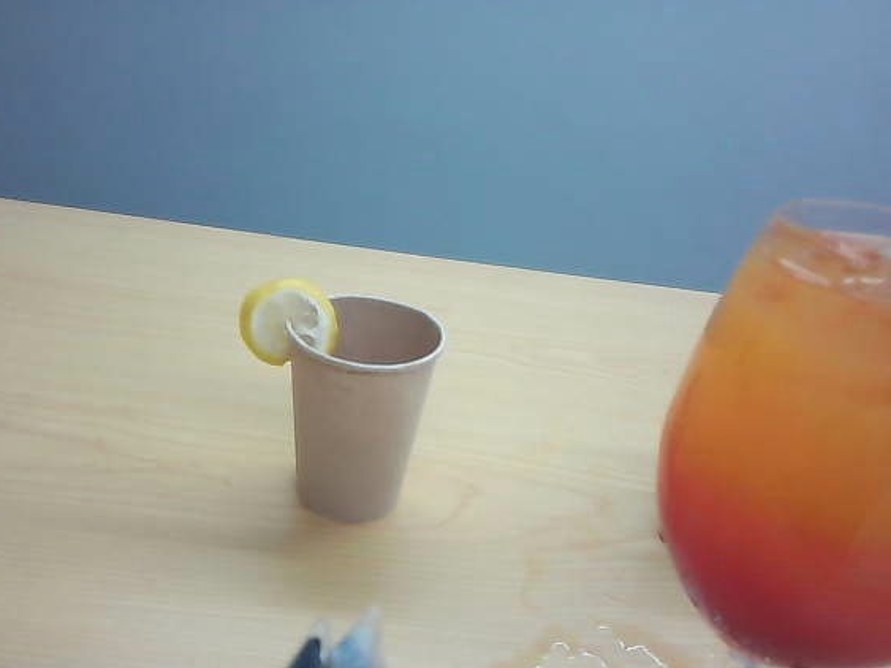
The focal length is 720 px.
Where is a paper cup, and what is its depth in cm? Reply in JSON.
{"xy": [358, 412], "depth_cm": 31.4}
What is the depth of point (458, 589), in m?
0.323
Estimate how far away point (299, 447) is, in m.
0.346
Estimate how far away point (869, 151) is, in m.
0.664
